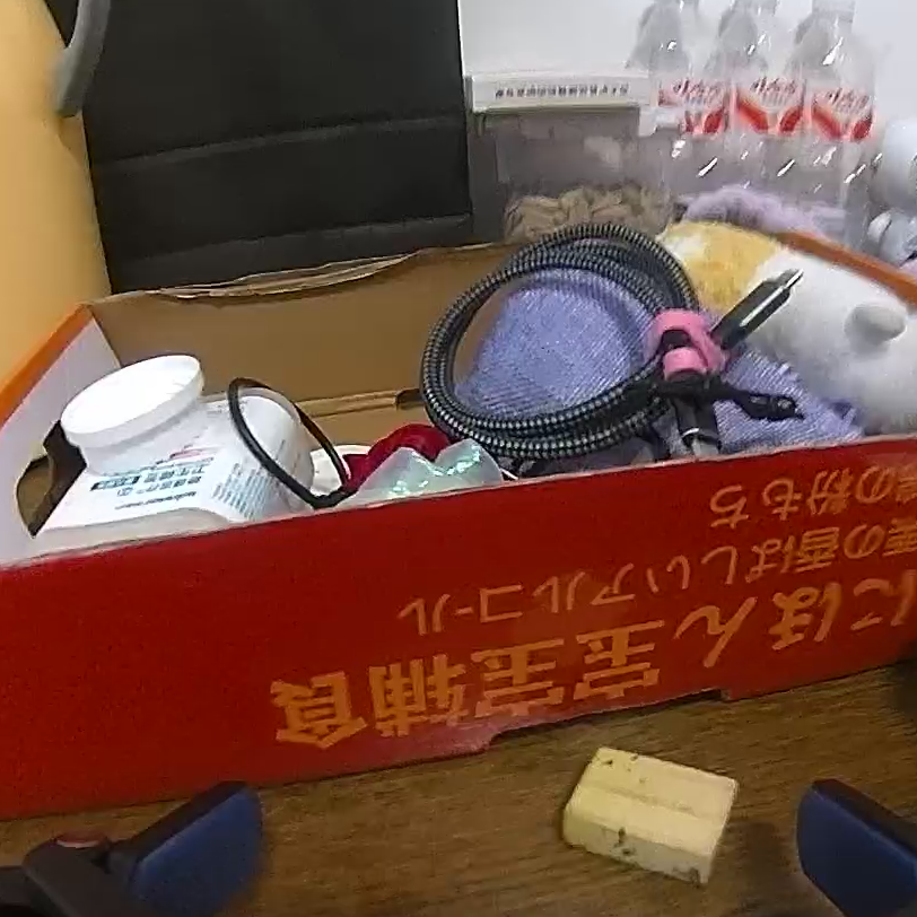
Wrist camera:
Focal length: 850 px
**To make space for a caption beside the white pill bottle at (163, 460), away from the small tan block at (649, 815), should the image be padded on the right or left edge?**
left

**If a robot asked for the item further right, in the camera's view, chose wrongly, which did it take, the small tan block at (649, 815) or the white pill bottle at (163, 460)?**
the white pill bottle

